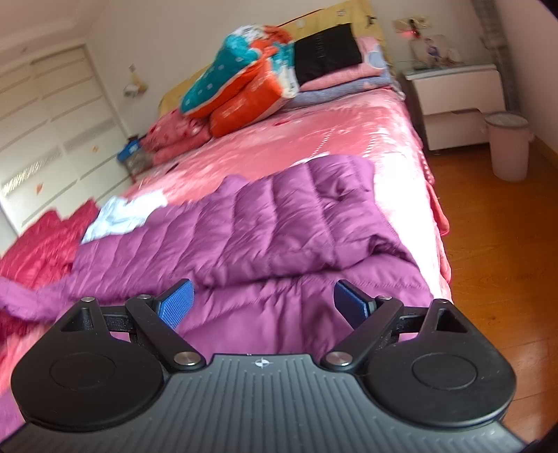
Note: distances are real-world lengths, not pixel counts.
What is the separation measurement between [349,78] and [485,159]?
81.1cm

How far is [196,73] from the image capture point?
1737 millimetres

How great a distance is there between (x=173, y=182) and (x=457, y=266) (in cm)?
98.1

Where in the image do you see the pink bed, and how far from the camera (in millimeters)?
(335,139), 575 millimeters

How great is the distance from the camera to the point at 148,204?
1.768ft

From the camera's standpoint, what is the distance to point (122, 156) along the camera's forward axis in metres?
2.312

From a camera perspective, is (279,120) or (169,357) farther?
(279,120)

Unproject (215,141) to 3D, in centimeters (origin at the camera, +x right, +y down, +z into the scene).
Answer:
(-29.7, -47.2, 137.2)

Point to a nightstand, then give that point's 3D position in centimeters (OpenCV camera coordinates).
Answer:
(457,101), at (89.9, -59.7, 89.0)

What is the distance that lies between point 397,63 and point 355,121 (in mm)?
1019

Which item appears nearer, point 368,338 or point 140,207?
point 368,338

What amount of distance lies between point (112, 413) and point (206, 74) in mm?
1440

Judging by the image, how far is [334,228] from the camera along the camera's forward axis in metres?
0.201

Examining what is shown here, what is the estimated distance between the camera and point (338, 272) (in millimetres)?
189

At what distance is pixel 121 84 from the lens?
6.823 ft

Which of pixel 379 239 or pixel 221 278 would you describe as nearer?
pixel 379 239

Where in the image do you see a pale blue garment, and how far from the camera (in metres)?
[122, 216], 0.505 metres

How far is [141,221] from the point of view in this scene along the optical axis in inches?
20.09

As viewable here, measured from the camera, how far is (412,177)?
0.355 m

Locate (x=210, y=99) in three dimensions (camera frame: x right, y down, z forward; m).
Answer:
(-0.308, -0.671, 1.233)
